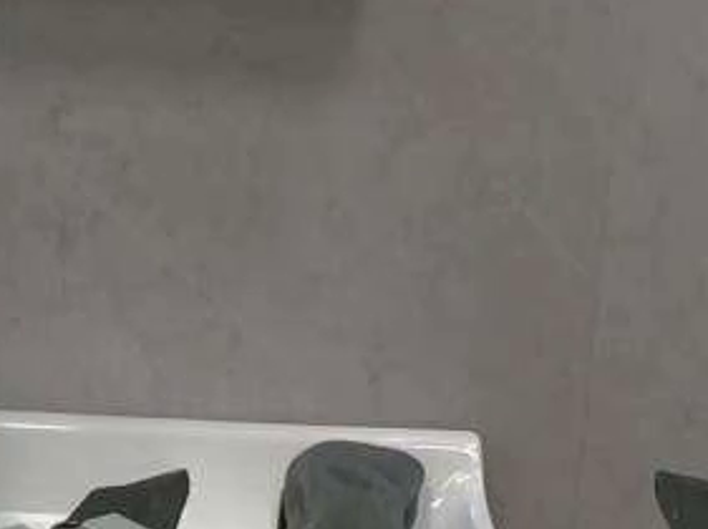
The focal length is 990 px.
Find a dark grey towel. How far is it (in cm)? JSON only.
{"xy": [351, 494], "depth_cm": 62.4}
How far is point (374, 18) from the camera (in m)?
0.666
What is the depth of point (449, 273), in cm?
70.3
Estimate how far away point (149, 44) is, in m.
0.662
